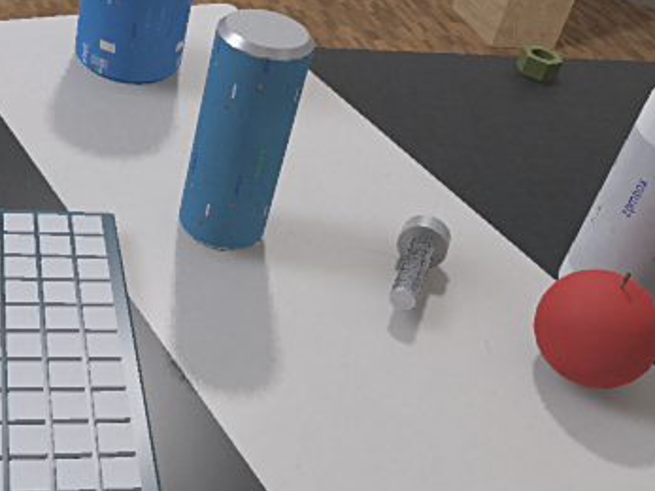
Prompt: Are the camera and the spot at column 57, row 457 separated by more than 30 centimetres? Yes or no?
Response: Yes.

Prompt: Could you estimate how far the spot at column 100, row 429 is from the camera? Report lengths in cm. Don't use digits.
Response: Forty-two centimetres.

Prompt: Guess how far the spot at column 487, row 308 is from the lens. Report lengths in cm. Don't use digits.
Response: Fifty-nine centimetres.

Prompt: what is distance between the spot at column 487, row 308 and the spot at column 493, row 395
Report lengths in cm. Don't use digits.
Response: Seven centimetres.

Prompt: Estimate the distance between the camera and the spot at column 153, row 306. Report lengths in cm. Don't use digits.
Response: Fifty-one centimetres.

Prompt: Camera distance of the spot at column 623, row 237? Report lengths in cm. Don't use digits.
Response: Fifty-eight centimetres.

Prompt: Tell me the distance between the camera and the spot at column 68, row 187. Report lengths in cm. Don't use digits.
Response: Fifty-eight centimetres.

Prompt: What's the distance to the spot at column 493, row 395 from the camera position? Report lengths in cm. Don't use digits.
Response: Fifty-three centimetres.

